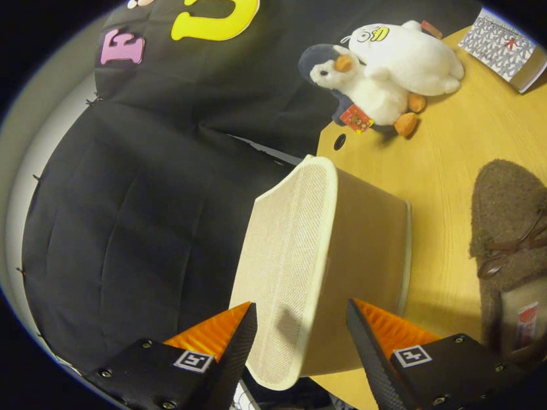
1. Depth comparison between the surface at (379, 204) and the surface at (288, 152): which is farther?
The surface at (288, 152).
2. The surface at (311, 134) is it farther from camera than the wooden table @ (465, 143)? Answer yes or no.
Yes.
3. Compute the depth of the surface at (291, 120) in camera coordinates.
About 32.0in.
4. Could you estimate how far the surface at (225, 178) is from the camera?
About 38.4in.
